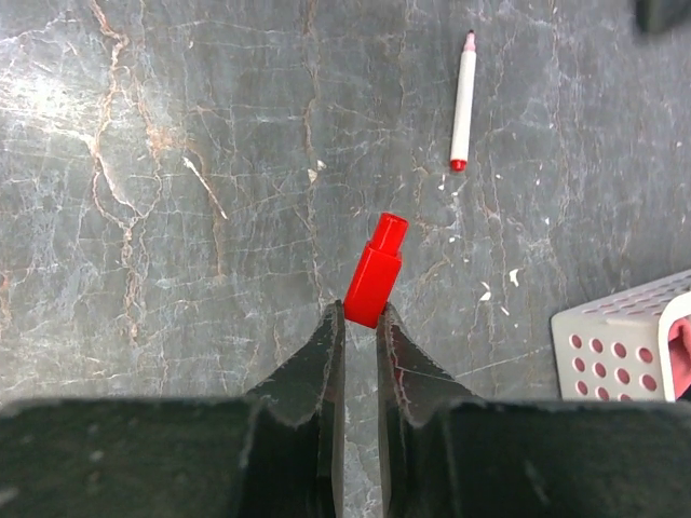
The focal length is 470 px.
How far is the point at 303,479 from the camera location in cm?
5.4

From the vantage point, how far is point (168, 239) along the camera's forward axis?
8.55 inches

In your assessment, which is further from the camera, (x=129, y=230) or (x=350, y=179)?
(x=350, y=179)

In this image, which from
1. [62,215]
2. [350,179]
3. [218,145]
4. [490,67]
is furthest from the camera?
[490,67]

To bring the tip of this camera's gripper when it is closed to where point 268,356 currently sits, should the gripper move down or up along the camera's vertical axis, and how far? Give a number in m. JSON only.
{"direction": "down", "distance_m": 0.031}

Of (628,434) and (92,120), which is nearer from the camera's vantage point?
(628,434)

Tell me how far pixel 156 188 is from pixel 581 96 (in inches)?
11.04

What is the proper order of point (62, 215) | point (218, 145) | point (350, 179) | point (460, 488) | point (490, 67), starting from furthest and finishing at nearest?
point (490, 67) → point (350, 179) → point (218, 145) → point (62, 215) → point (460, 488)

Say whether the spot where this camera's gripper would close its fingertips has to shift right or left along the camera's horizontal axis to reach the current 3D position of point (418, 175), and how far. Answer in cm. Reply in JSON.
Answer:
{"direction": "right", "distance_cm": 3.6}

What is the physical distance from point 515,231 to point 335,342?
216 millimetres

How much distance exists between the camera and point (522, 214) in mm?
294

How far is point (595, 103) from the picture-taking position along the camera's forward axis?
0.320 meters

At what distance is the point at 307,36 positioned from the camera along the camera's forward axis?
24.3cm

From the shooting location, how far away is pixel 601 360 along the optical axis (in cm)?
26.1

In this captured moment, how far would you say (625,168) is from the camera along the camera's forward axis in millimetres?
330

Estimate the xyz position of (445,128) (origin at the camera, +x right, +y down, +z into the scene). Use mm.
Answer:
(59, -77, 273)

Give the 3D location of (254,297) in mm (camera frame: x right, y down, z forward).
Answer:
(-44, 19, 231)

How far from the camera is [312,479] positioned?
56mm

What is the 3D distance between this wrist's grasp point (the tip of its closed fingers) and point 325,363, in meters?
0.055

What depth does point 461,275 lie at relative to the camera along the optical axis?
0.276 meters

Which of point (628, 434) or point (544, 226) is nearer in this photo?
point (628, 434)

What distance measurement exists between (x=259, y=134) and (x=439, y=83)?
113 millimetres

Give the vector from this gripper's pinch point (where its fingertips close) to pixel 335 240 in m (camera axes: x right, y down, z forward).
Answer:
(-0.011, -0.027, 0.097)

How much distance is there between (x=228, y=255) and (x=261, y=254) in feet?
0.053

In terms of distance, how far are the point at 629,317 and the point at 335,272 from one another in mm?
163

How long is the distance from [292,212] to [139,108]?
0.083 meters

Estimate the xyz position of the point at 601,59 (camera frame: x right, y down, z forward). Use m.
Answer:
(0.184, -0.143, 0.323)
